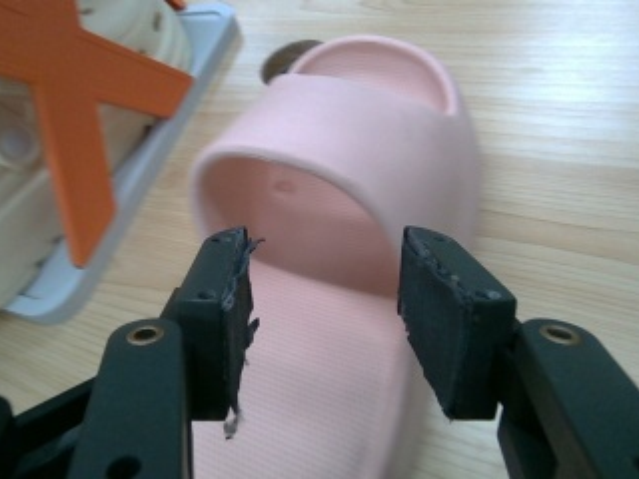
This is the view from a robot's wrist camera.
the orange cross brace at (70,90) range from camera	19.5 centimetres
depth at the pink slipper at (348,150)	13.9 centimetres
distance camera to point (40,26)	17.7 centimetres
point (80,366) distance from viewpoint	20.3 centimetres
point (572,196) z-depth	19.6 centimetres
